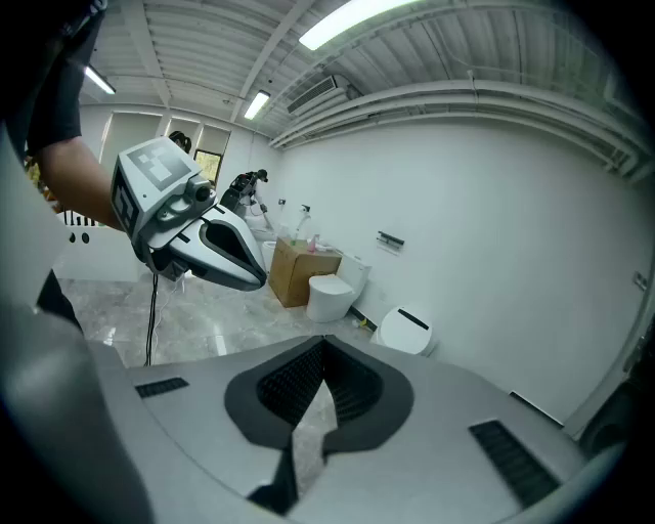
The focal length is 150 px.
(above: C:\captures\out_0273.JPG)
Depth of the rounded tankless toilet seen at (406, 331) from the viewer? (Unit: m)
1.12

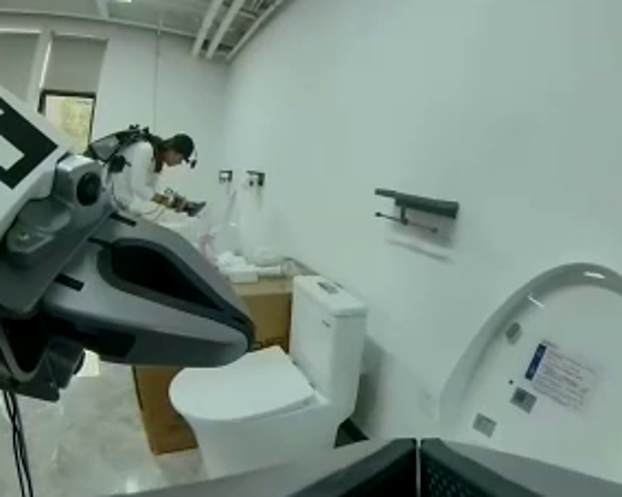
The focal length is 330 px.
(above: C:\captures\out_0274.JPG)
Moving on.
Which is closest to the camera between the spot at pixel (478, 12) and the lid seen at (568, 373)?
lid seen at (568, 373)

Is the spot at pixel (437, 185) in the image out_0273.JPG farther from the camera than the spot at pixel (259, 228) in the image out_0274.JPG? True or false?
false

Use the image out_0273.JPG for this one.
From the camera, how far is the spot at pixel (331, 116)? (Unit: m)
2.01

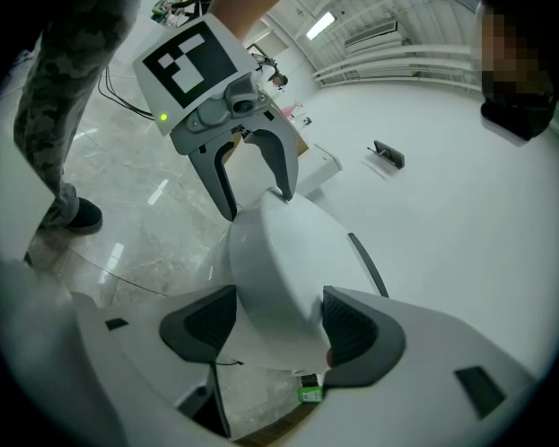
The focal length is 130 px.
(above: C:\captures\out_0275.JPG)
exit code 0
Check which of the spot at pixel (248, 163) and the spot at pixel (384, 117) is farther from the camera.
spot at pixel (384, 117)

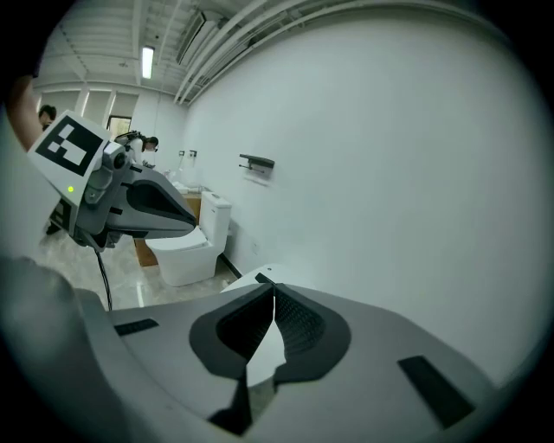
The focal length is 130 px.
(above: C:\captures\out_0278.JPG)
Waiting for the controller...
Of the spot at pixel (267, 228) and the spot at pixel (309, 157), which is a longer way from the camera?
spot at pixel (267, 228)

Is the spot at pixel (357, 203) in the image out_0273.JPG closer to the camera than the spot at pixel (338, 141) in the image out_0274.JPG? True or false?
false

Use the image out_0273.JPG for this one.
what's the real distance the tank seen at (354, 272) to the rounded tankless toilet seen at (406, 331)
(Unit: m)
0.84

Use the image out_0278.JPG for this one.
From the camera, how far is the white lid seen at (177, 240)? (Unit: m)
0.85

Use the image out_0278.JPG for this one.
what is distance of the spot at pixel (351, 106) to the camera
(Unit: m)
0.53

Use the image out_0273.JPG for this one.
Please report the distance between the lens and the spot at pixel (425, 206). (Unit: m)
1.40

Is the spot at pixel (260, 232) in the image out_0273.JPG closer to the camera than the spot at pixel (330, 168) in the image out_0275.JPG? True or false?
false

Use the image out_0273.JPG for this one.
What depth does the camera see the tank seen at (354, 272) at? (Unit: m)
1.74

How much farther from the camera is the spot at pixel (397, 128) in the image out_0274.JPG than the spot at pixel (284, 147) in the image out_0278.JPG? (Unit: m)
0.36

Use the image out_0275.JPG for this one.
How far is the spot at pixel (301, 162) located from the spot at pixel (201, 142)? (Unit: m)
1.01

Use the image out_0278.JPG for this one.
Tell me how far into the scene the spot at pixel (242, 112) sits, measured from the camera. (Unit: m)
1.12

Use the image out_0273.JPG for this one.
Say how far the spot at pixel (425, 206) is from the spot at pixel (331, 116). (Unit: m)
2.11

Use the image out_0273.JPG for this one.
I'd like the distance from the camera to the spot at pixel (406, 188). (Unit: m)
1.54

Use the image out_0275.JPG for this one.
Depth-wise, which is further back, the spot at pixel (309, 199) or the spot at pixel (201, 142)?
spot at pixel (309, 199)

